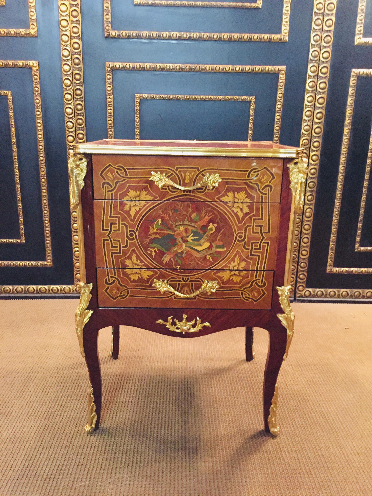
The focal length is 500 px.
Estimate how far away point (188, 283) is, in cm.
122.7
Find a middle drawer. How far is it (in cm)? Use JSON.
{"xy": [186, 234], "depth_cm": 119.4}
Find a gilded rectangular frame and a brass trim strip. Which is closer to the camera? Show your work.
Gilded rectangular frame: pixel (195, 69), depth ≈ 180.4 cm
Brass trim strip: pixel (185, 150), depth ≈ 113.6 cm
Comparison: 113.6 < 180.4
Closer: brass trim strip
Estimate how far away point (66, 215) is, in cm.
199.0
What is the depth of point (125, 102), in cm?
184.1
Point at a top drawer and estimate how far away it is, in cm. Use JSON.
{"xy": [186, 178], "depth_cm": 116.0}
